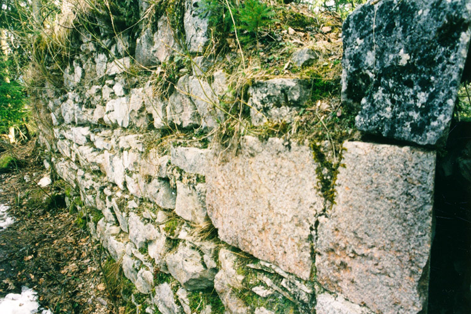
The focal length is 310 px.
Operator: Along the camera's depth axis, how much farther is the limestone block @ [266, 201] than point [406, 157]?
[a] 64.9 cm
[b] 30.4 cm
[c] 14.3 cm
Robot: b
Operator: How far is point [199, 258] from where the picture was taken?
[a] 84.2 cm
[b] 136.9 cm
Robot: b
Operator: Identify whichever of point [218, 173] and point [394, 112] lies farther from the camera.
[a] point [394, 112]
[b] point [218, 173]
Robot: b
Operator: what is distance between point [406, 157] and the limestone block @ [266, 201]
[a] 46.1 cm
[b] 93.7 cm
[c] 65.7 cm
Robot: a
